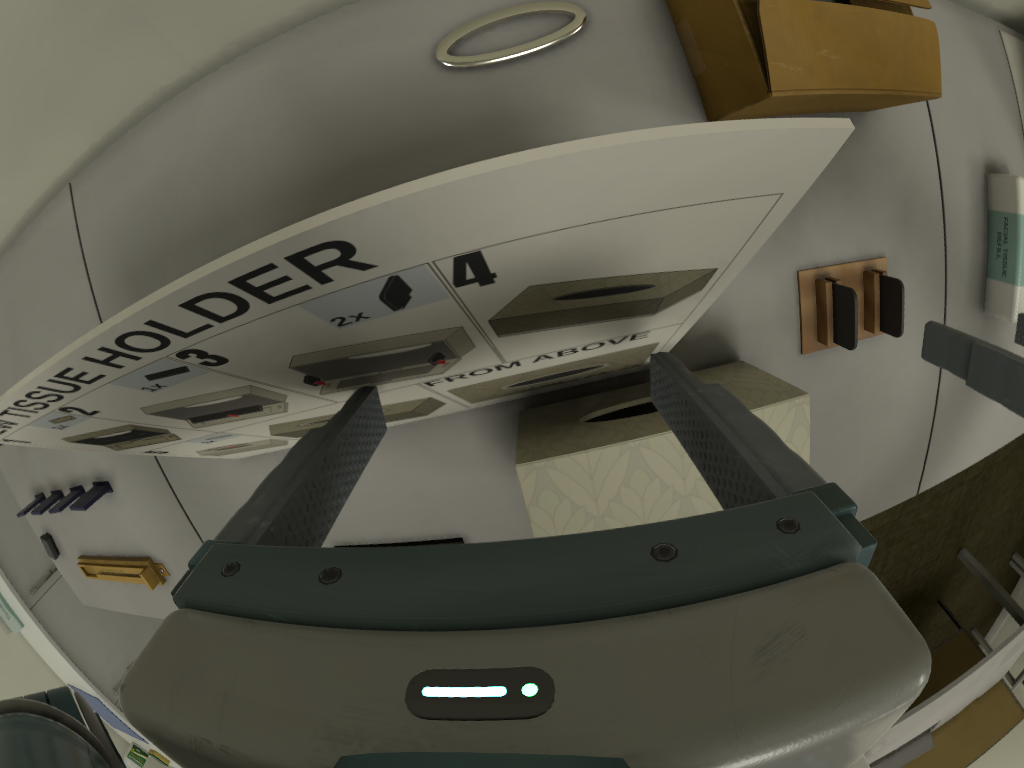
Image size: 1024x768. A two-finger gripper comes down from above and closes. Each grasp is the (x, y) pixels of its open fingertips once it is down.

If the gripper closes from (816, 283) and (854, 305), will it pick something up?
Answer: Yes

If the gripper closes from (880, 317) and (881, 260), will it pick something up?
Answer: No

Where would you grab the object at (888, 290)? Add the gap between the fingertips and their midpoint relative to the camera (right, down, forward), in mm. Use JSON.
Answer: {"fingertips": [[871, 342], [877, 251]], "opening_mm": 87, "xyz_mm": [340, -81, 318]}

